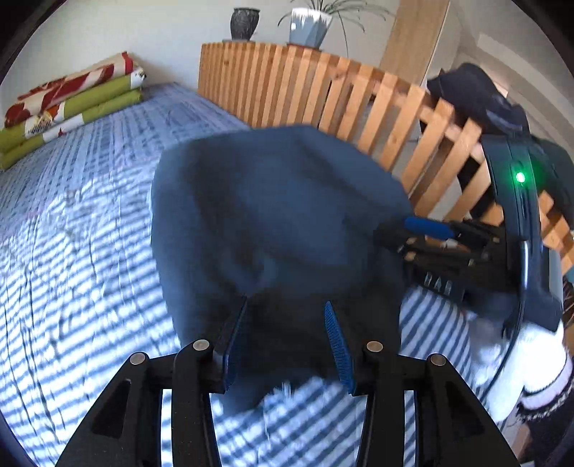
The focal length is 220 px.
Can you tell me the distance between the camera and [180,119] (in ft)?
1.879

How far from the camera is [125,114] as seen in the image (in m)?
0.583

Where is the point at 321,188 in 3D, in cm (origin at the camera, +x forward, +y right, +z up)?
(22.8, 3.8, 6.1)

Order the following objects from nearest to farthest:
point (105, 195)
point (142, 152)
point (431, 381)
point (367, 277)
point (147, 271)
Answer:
point (431, 381), point (367, 277), point (147, 271), point (105, 195), point (142, 152)

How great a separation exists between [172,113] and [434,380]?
2.872 feet

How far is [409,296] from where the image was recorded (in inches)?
11.86

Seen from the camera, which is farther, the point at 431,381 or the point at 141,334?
the point at 141,334

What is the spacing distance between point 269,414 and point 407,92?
1.601ft

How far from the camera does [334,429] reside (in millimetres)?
177

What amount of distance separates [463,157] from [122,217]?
0.530m

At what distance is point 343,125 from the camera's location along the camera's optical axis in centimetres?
40.7

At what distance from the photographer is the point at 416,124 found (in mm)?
276

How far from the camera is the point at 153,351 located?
0.618 feet

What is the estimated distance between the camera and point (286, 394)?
196mm

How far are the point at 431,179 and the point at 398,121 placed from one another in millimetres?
114

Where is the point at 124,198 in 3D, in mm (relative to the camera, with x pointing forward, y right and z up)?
(318, -295, 85)

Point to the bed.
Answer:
(72, 251)

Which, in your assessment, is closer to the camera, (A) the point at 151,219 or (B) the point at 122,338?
(B) the point at 122,338
